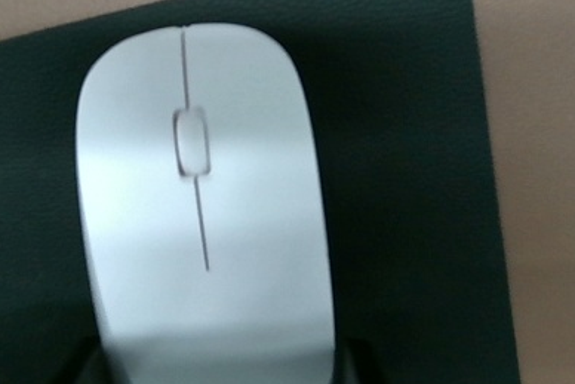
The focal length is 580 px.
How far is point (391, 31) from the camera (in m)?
0.148
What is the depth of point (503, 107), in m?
0.155
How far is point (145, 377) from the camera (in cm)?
14.1
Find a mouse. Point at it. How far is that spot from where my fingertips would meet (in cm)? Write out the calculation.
Where the fingertips would meet: pixel (224, 364), depth ≈ 16.4 cm
Mouse: pixel (199, 169), depth ≈ 13.2 cm
Forward = object depth - fingertip depth = 13.2 - 16.4 = -3.2 cm
Right of the fingertips ≈ -0.4 cm
Down from the fingertips ≈ -5.7 cm
Distance = √(forward² + right² + down²) = √((-3.2)² + (-0.4)² + (-5.7)²) = 6.5 cm
